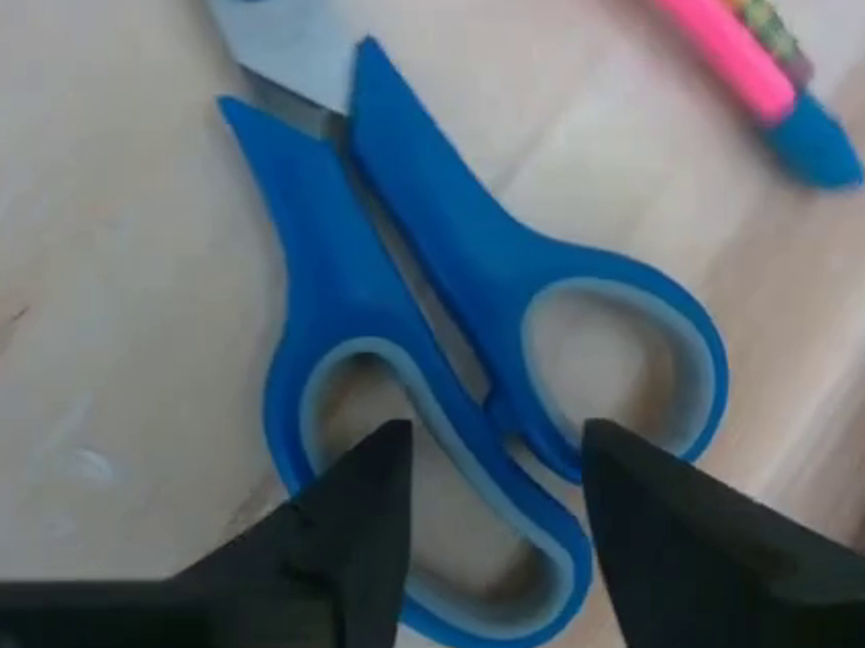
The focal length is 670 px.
what in-plane offset gets the end effector aligned with the blue-handled scissors near (392,204) in the wrist cam view Answer: Left: 0.017m, up: 0.039m
What depth does the camera see the blue-handled scissors near (392,204) at? Answer: 0.095m
